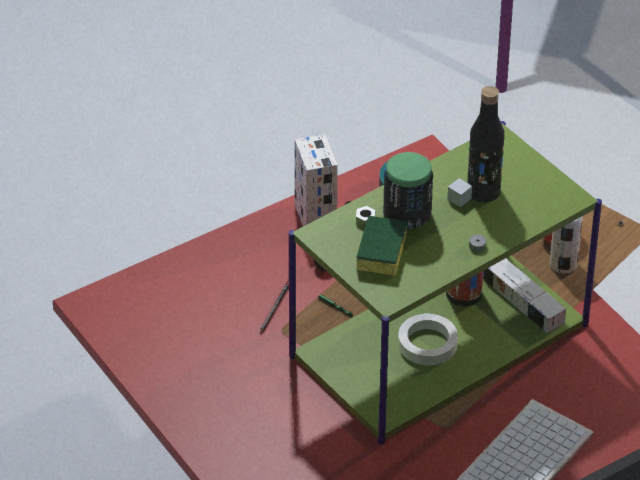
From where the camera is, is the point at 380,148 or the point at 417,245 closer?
the point at 417,245

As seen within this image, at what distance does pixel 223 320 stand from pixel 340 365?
0.253m

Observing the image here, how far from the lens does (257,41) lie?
6273 mm

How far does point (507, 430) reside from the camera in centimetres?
450.2

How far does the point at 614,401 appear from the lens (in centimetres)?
457.2

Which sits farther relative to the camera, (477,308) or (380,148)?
(380,148)

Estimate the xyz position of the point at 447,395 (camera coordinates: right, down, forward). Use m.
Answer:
(0.228, 0.279, 4.558)

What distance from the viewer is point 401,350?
462.9 cm

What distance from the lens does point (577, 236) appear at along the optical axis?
474.6cm

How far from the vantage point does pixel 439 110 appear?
6087mm

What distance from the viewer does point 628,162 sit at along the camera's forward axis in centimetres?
595.5

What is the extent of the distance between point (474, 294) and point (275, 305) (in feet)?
1.215

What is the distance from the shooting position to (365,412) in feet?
14.854

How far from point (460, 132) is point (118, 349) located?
160.4 cm

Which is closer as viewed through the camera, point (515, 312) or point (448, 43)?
point (515, 312)

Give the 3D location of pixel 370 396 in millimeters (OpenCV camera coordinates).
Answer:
(90, 280, 4556)

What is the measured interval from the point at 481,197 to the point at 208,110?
1709 millimetres
